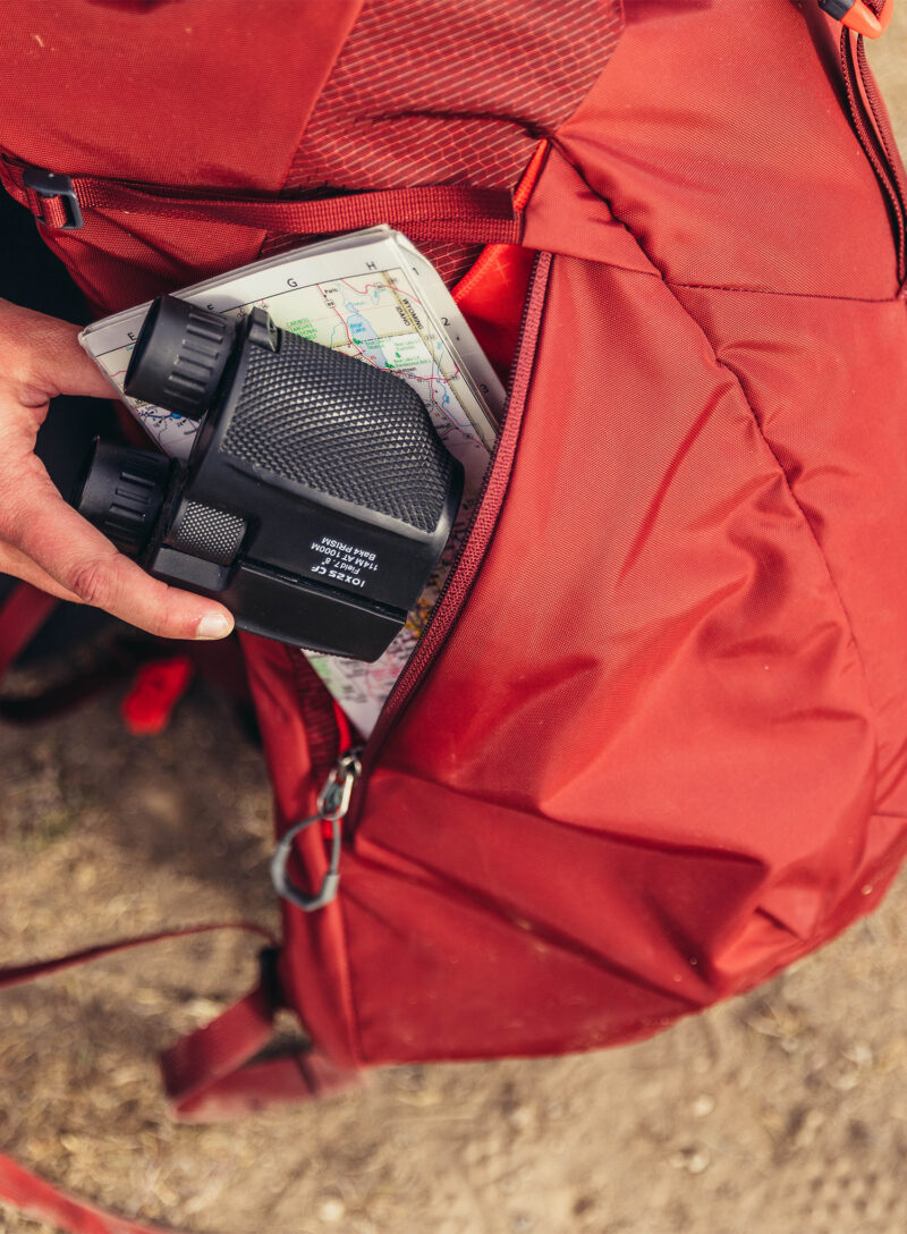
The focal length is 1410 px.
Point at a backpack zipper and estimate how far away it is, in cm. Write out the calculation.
Pixel: (466, 555)
Endpoints: (348, 841), (550, 258)
Size in pixels = sqrt((550 - 348)^2 + (841 - 258)^2) = 617 px
Real size ≈ 19.9 cm
Distance = focal length * real size / size in pixels = 1410 * 19.9 / 617 = 45.5 cm
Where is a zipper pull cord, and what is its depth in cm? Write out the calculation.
Pixel: (322, 814)
Endpoints: (293, 903), (353, 749)
Size in pixels = sqrt((353 - 293)^2 + (903 - 749)^2) = 165 px
Real size ≈ 6.3 cm
Distance = focal length * real size / size in pixels = 1410 * 6.3 / 165 = 53.8 cm
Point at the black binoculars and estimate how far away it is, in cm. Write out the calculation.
Pixel: (278, 481)
Endpoints: (129, 370), (422, 589)
Size in pixels = sqrt((422 - 129)^2 + (589 - 370)^2) = 366 px
Real size ≈ 11.4 cm
Distance = focal length * real size / size in pixels = 1410 * 11.4 / 366 = 43.9 cm
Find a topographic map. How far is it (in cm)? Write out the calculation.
Pixel: (374, 331)
Endpoints: (311, 246), (410, 653)
Size in pixels = sqrt((410 - 311)^2 + (653 - 246)^2) = 419 px
Real size ≈ 13.5 cm
Distance = focal length * real size / size in pixels = 1410 * 13.5 / 419 = 45.4 cm
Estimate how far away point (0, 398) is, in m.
0.49
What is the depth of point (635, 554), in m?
0.46
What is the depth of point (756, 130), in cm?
44.0
